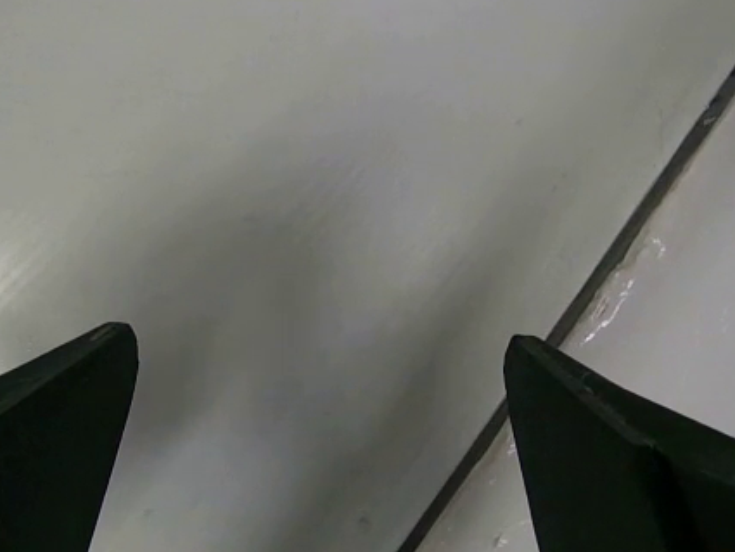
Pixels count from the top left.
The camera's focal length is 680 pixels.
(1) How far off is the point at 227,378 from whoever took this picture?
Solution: 8.3 inches from the camera.
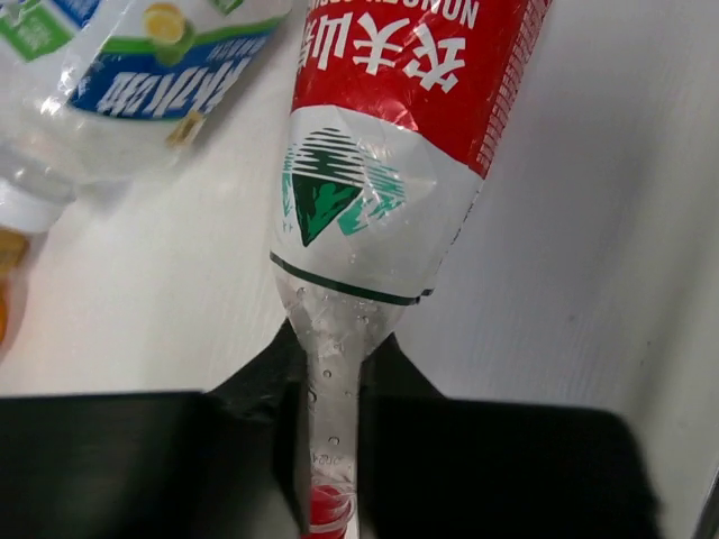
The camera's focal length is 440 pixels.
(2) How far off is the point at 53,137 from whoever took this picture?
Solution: 5.5 inches from the camera.
